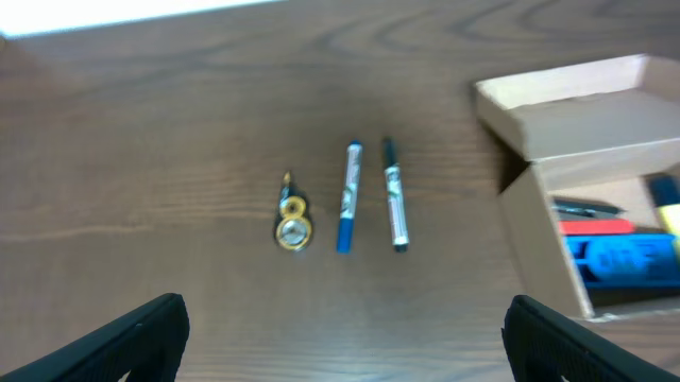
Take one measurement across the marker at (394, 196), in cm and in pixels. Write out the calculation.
Actual size ≈ 14.2 cm
Edges: (388, 138), (401, 252)
Size in pixels = √((401 − 388)² + (252 − 138)²) = 115 px
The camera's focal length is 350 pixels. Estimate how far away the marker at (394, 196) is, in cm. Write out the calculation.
Distance = focal length × actual size ÷ size in pixels = 350 × 14.2 ÷ 115 = 43.2 cm
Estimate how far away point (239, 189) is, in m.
0.440
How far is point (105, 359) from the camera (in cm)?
6.5
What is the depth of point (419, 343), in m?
0.363
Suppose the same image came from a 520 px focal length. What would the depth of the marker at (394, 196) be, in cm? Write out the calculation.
Distance = focal length × actual size ÷ size in pixels = 520 × 14.2 ÷ 115 = 64.2 cm
